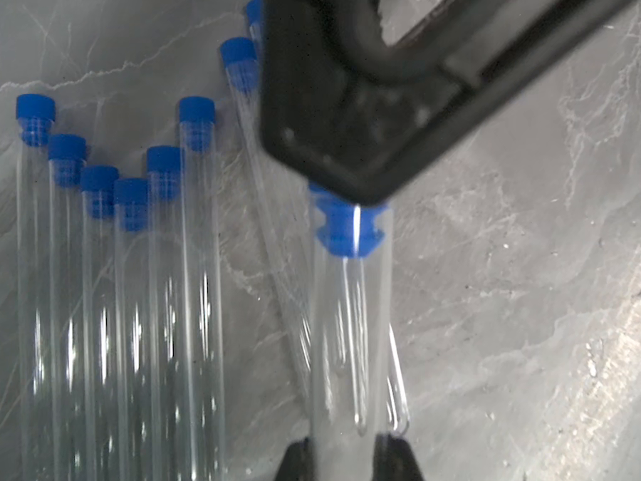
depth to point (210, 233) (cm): 21.9
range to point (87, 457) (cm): 21.9
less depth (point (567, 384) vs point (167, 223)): point (567, 384)
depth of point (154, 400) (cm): 21.6
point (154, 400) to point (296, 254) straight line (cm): 8.2
